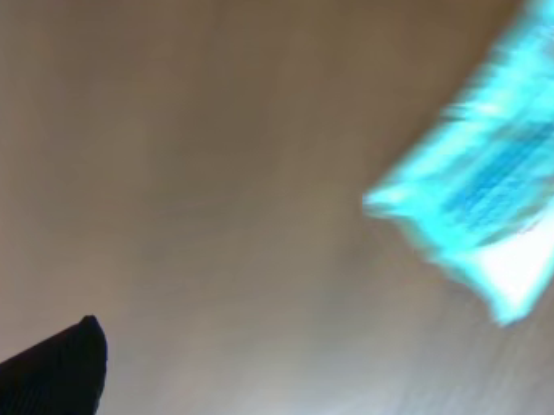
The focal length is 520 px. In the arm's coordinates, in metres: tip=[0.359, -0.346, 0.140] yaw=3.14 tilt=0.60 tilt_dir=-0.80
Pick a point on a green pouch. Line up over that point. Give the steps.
Green pouch: pixel (488, 193)
Where the gripper would land: (493, 245)
Offset right in the image ~ -0.002 m
Offset up in the image ~ 0.021 m
Image right, in the arm's axes = (cos(yaw), sin(yaw)) = (cos(3.14), sin(3.14)) = (-1.000, 0.002)
Image up, in the arm's axes = (-sin(yaw), cos(yaw)) = (-0.002, -1.000)
Move = offset right * image right + offset up * image up = -0.002 * (-1.000, 0.002) + 0.021 * (-0.002, -1.000) = (0.002, -0.021) m
New position = tip + move = (0.359, -0.346) + (0.002, -0.021) = (0.361, -0.367) m
Distance to move = sqrt(0.002**2 + (-0.021)**2) = 0.021 m
Lined up before moving (within 0.02 m)? 0.021 >= 0.02, so no
